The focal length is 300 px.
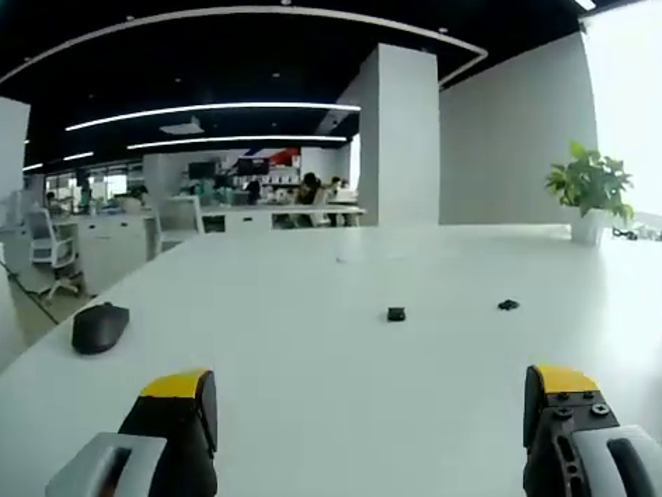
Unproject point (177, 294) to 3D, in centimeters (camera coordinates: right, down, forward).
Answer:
(-21.7, 6.5, 37.6)

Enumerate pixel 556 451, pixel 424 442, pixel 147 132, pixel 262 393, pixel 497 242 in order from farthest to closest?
pixel 147 132 → pixel 497 242 → pixel 262 393 → pixel 424 442 → pixel 556 451

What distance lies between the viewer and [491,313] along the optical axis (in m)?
0.294

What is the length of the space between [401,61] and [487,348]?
3259 millimetres

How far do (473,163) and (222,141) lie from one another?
4.367 metres

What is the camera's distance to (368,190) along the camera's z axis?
303.6 cm

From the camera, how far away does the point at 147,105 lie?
12.620 feet

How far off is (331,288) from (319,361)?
19.2cm

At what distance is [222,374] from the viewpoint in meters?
0.210

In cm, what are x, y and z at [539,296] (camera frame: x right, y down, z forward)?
(27.3, 6.8, 32.1)

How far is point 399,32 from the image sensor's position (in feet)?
8.076

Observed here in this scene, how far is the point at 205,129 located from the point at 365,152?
351.5 cm

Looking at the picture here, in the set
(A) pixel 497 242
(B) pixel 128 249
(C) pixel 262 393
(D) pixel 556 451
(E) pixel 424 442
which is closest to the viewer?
(D) pixel 556 451

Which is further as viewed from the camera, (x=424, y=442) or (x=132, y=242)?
(x=132, y=242)

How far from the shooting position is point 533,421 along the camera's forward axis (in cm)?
7.0

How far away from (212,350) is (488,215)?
133.15 inches

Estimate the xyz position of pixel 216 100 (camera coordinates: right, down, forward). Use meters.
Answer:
(-1.898, -2.332, 4.113)

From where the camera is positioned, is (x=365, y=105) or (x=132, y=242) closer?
(x=132, y=242)

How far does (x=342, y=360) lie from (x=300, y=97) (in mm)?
4721

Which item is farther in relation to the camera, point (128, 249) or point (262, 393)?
point (128, 249)

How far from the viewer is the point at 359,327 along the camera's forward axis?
0.295 metres

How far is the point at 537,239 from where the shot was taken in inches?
30.97

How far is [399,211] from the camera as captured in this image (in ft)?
9.424
